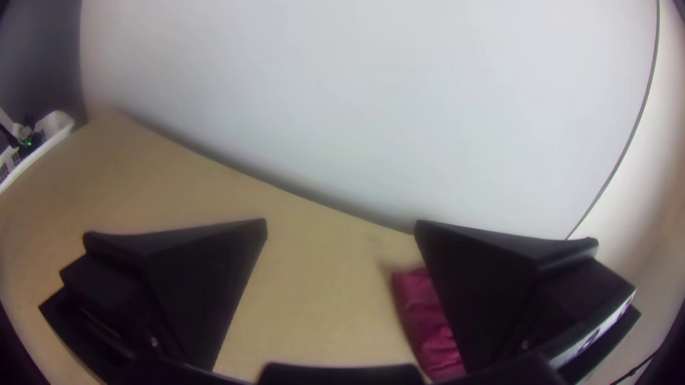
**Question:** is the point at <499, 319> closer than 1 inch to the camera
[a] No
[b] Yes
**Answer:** [a]

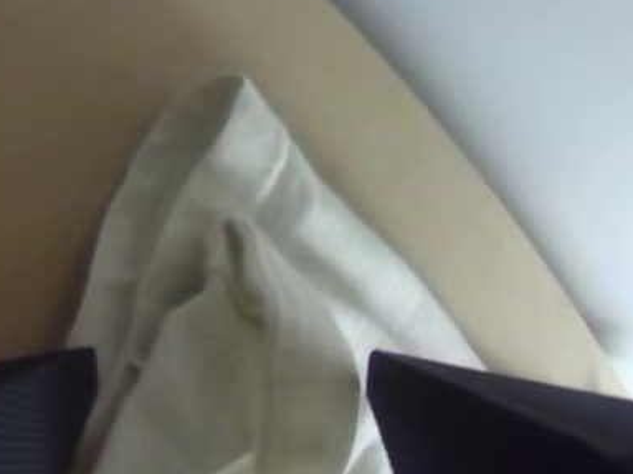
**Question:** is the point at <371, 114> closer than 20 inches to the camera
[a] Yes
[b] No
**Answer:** [a]

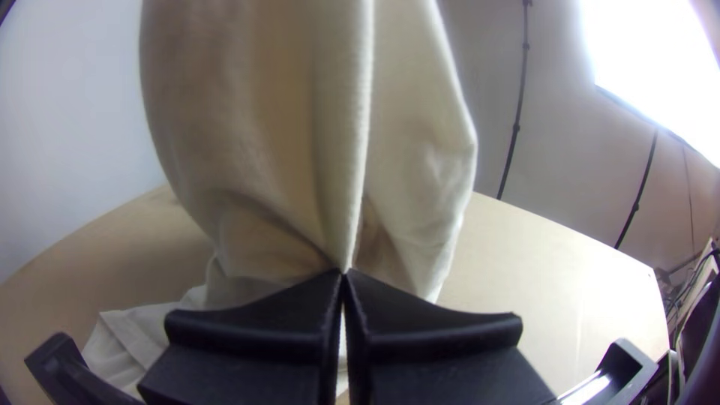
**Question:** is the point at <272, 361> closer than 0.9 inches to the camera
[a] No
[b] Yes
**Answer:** [a]

